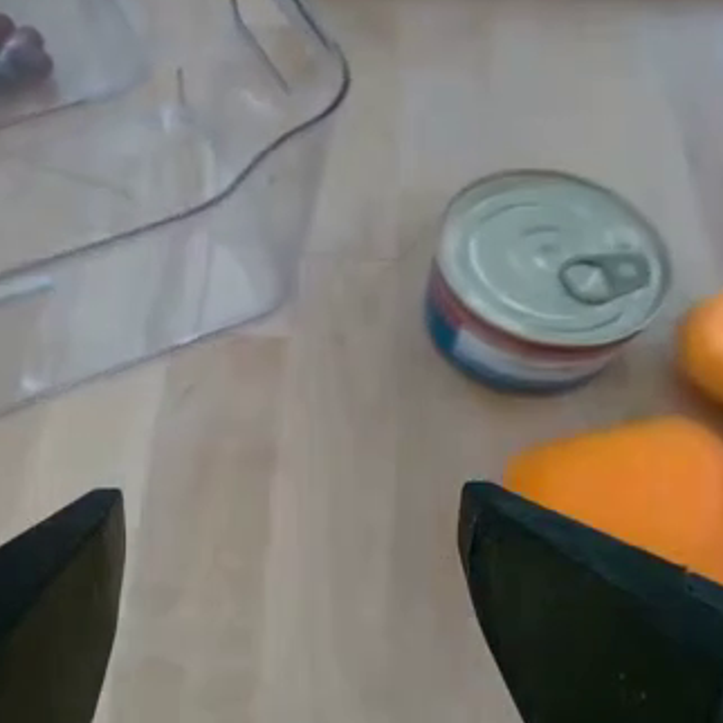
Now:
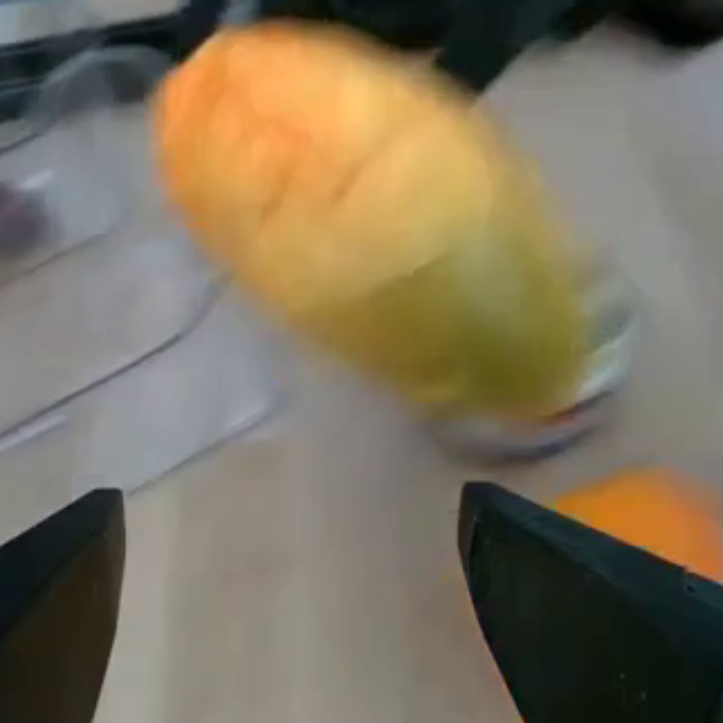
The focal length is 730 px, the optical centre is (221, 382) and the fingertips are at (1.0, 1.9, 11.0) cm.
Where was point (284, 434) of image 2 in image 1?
[280, 333]
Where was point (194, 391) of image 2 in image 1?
[193, 276]
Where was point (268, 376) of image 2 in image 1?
[273, 273]
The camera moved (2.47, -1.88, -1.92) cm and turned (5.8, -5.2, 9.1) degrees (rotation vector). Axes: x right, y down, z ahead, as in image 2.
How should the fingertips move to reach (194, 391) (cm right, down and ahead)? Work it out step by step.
Same point in image 1: (193, 276)
Lens distortion: small
With the camera's turn undone = (193, 276) rotated by (-5.8, 5.2, -9.1) degrees = (249, 351)
Disparity in x = 249 - 194 = 55 px
Pixels from centre = 249 - 221 = 28 px
Depth = (focal length * move right - pixels from centre * move ahead) / disparity = (730 * 2.47 - 28 * (-1.92)) / 55 = (1803.1 - (-53.76)) / 55 = 1856.86 / 55 = 33.8 cm
Right of the camera = (x - centre x) * depth / focal length = (194 - 221) * 33.8 / 730 = -1.3 cm
Down from the camera = (y - centre y) * depth / focal length = (391 - 382) * 33.8 / 730 = 0.4 cm
From the fingertips = (right, down, depth) - fingertips = (-1.3, 0.4, 33.8) - (1.0, 1.9, 11.0) = (-2.3, -1.5, 22.8) cm
Would closing now pinch that exact spot? no
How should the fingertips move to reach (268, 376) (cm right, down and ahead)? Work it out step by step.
Same point in image 1: (273, 273)
Lens distortion: small
With the camera's turn undone = (273, 273) rotated by (-5.8, 5.2, -9.1) degrees = (327, 335)
Disparity in x = 327 - 268 = 59 px
Pixels from centre = 327 - 221 = 106 px
Depth = (focal length * move right - pixels from centre * move ahead) / disparity = (730 * 2.47 - 106 * (-1.92)) / 59 = (1803.1 - (-203.52)) / 59 = 2006.62 / 59 = 34.0 cm
Right of the camera = (x - centre x) * depth / focal length = (268 - 221) * 34.0 / 730 = 2.2 cm
Down from the camera = (y - centre y) * depth / focal length = (376 - 382) * 34.0 / 730 = -0.3 cm
From the fingertips = (right, down, depth) - fingertips = (2.2, -0.3, 34.0) - (1.0, 1.9, 11.0) = (1.2, -2.2, 23.0) cm
Would closing now pinch that exact spot? no
